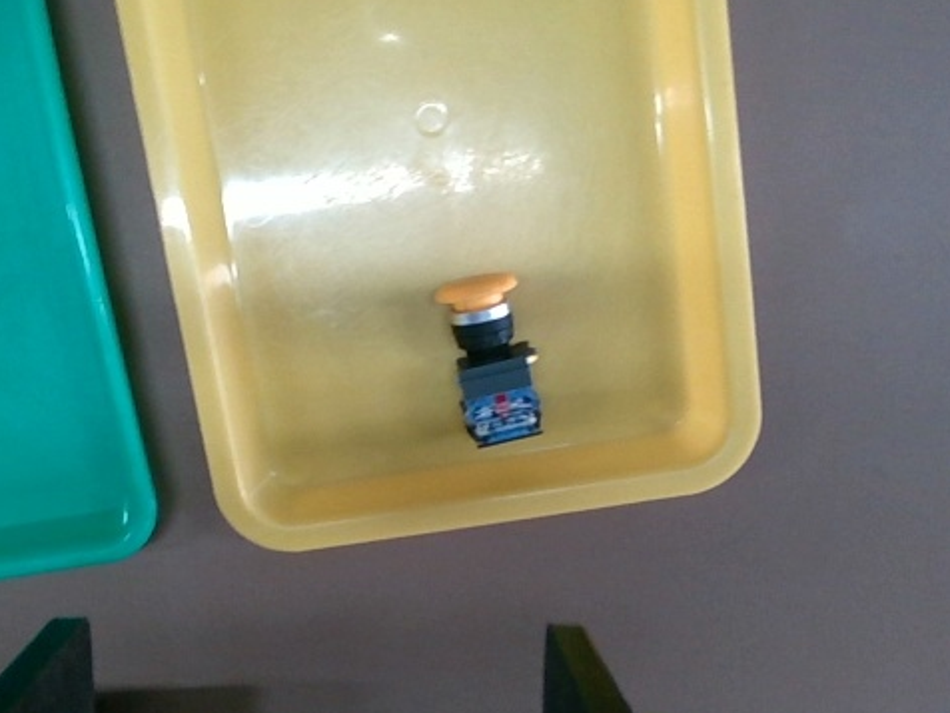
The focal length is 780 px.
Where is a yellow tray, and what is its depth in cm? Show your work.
Position in the image: (671, 180)
Endpoints: (163, 219), (740, 170)
Span in the image = √((740 − 163)² + (219 − 170)²) = 579 px
Physical span ≈ 26.2 cm
Depth = focal length × physical span / span in the image = 780 × 26.2 / 579 = 35.3 cm
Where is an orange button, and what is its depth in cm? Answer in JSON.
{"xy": [487, 350], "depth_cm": 36.3}
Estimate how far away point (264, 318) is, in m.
0.388
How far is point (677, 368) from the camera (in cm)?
38.4
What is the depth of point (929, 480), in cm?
39.2
